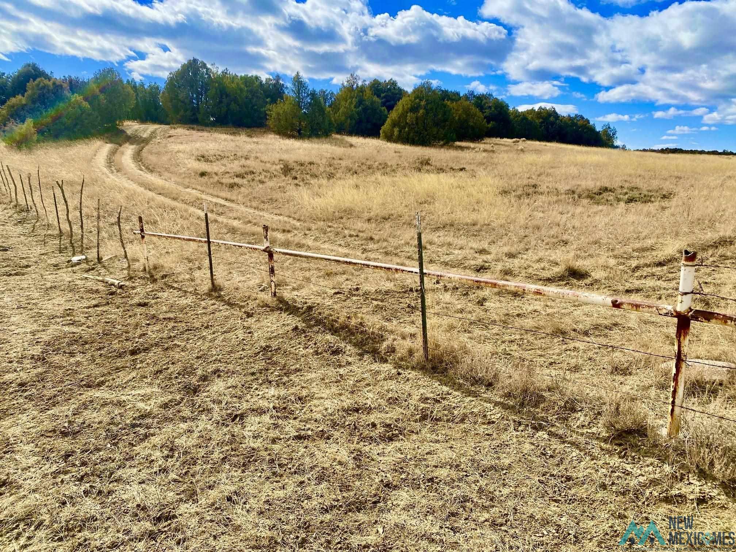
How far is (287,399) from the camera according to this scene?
4.45 metres

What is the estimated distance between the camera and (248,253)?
34.4ft

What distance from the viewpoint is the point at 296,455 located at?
3604 millimetres

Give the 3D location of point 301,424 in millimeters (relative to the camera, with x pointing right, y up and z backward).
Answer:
(-658, -1477, -4027)

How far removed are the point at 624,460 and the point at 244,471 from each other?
124 inches

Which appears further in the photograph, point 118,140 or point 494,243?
point 118,140

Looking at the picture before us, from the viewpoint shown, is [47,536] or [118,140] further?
[118,140]

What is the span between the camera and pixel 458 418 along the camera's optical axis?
13.2 feet

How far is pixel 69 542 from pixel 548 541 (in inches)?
132

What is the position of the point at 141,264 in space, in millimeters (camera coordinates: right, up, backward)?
(-5144, 270, -9227)

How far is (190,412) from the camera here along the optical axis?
14.1 ft

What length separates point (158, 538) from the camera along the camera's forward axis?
114 inches

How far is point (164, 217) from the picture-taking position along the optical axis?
45.3 ft

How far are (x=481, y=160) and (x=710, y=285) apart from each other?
2067cm

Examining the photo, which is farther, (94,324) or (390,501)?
(94,324)

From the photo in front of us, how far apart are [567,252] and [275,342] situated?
284 inches

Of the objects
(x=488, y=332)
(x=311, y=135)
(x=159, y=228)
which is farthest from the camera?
(x=311, y=135)

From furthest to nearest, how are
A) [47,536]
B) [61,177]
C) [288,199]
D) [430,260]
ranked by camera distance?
1. [61,177]
2. [288,199]
3. [430,260]
4. [47,536]

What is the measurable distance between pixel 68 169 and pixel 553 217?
86.4ft

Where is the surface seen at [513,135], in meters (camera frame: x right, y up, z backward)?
(24.31, 23.46, -67.62)

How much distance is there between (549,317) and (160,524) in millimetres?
5730

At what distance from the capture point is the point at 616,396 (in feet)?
13.0

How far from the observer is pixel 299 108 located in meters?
48.2
